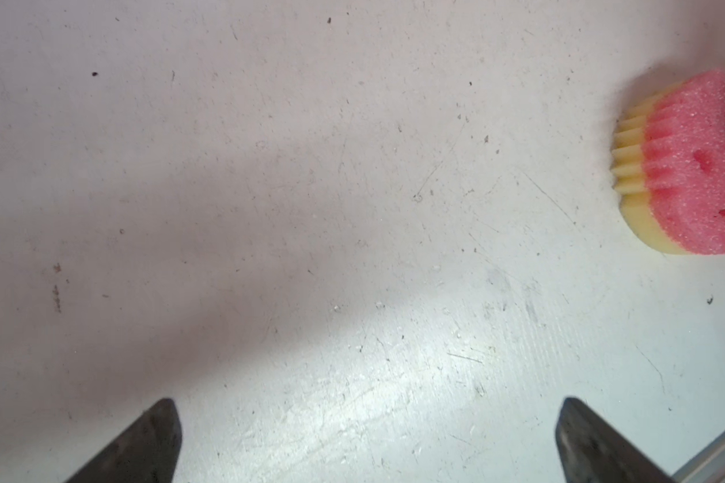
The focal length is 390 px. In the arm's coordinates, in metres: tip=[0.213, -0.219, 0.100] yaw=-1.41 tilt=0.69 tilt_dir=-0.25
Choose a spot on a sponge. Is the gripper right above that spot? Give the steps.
Sponge: pixel (699, 187)
Spot straight below the gripper: (302, 352)
Gap right in the picture ≈ 0.217 m
Gap up in the picture ≈ 0.078 m
Picture right, in the arm's axes = (cos(yaw), sin(yaw)) = (cos(-1.41), sin(-1.41)) = (0.160, -0.987)
Picture up, in the arm's axes = (-sin(yaw), cos(yaw)) = (0.987, 0.160)
Move = gap right * picture right + gap up * picture up = 0.217 * (0.160, -0.987) + 0.078 * (0.987, 0.160) = (0.112, -0.202) m
New position = tip + move = (0.213, -0.219) + (0.112, -0.202) = (0.325, -0.421) m
Length of the move = sqrt(0.112^2 + (-0.202)^2) = 0.231 m
Lined up (within 0.02 m)? 0.231 >= 0.02, so no
